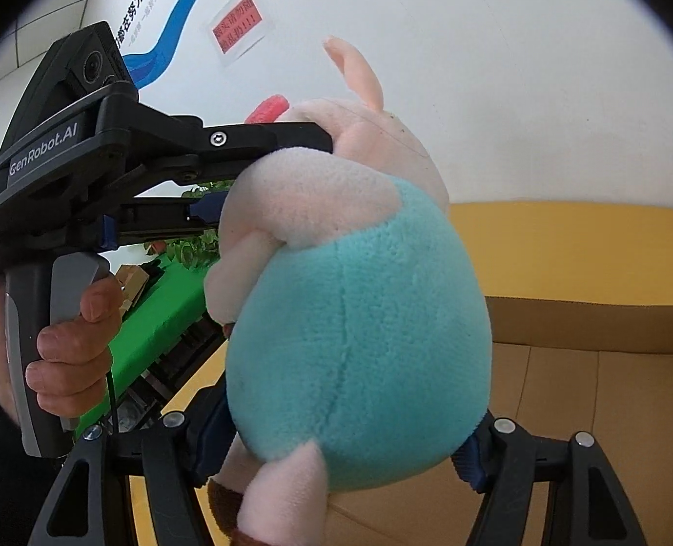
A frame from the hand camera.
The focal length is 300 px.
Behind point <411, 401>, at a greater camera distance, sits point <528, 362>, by 0.24 metres.
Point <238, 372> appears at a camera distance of 0.08 metres.
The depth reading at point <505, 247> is 0.53 metres.
